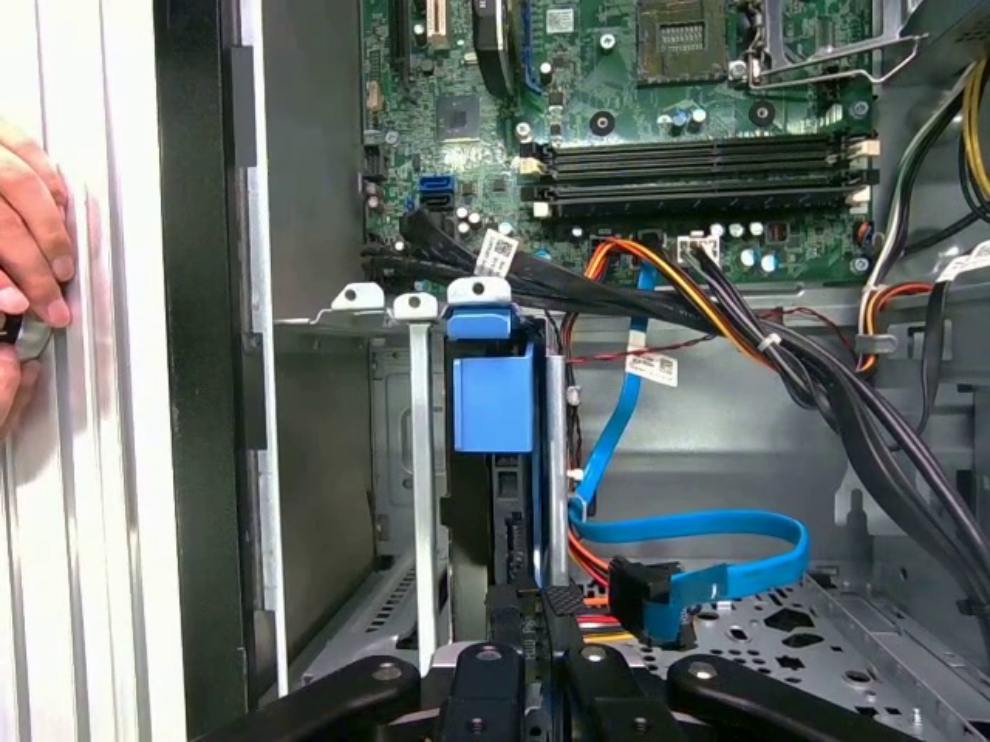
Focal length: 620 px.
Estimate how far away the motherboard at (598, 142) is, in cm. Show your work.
Real span ≈ 23.8 cm
Opposite edges: (365, 142), (877, 142)
Span in pixels = 877 - 365 = 512 px
Depth = focal length * real span / span in pixels = 620 * 23.8 / 512 = 28.8 cm
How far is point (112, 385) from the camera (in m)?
0.356
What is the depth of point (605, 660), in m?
0.113
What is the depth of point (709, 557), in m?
0.320
